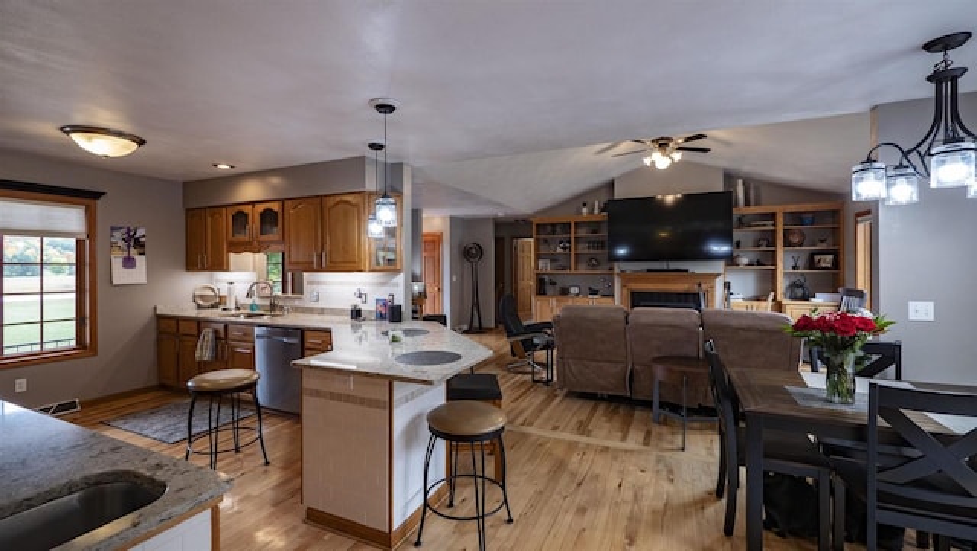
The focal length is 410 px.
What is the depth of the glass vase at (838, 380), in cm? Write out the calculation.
Edge pixels: (839, 351), (841, 404)
Real span ~ 24.2 cm
Span in pixels = sqrt((841 - 839)**2 + (404 - 351)**2) = 53 px
Depth = focal length * real span / span in pixels = 410 * 24.2 / 53 = 187.2 cm
